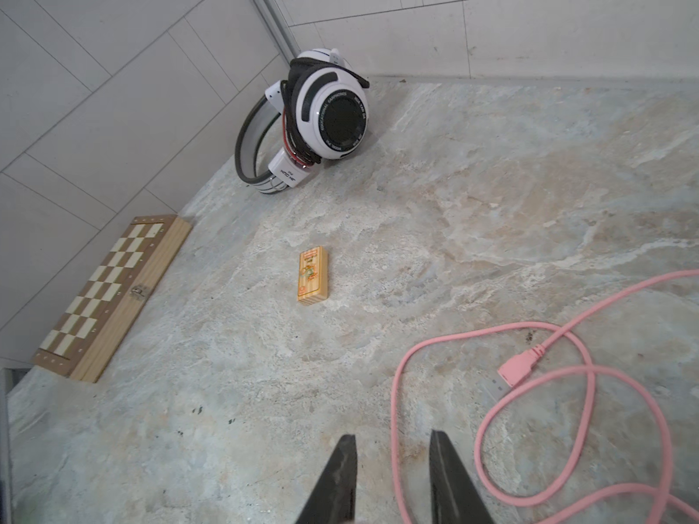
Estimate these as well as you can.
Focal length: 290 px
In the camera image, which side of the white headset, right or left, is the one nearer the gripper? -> right
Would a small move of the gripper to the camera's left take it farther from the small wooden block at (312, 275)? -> no
